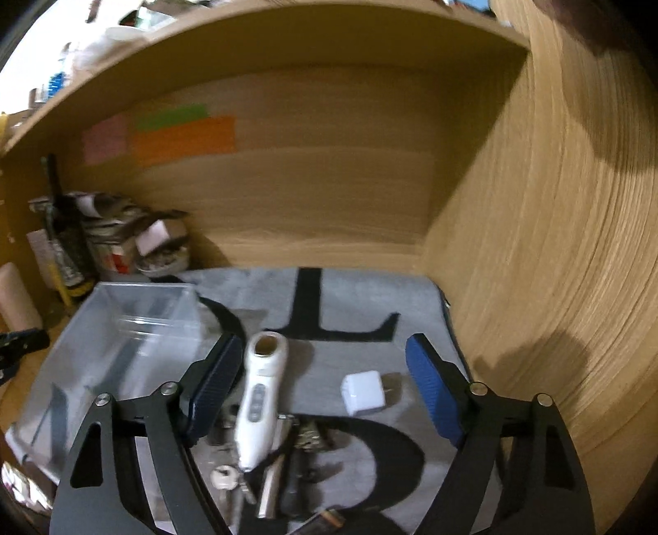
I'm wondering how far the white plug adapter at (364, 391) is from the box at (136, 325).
around 31.7 centimeters
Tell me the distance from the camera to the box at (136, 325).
around 28.6 centimeters
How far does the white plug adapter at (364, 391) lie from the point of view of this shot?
around 20.6 centimeters
